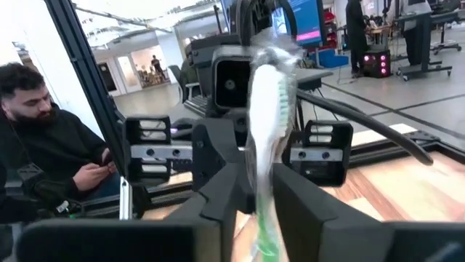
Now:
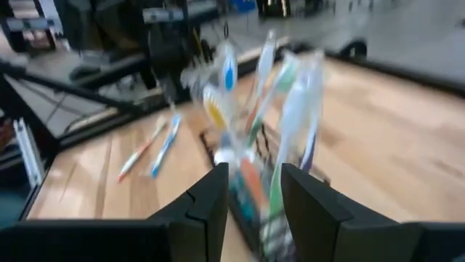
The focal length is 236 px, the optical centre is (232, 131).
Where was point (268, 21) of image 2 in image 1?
[362, 79]
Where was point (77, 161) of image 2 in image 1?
hidden
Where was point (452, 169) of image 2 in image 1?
out of view
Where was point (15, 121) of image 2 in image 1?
[123, 176]
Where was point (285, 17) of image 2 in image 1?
[384, 77]
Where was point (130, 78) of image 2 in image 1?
hidden
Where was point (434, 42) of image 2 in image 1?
out of view
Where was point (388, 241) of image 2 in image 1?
on the gripper
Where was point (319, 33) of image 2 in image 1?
[426, 99]
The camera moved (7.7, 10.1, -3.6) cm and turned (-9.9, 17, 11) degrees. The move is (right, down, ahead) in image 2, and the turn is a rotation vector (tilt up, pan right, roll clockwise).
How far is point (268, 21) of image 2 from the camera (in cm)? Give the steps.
Match in image 1: (362, 79)
Lens distortion: small
Corrected for the turn = (362, 79) rotated by (9.9, -17, -11) degrees = (272, 25)
Shift in x = 272 − 268 = 4 px, too small to triangulate
Estimated depth ≈ 477.2 cm
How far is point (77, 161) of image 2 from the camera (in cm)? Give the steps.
Match in image 1: hidden, so can't triangulate
Estimated depth ≈ 52.3 cm
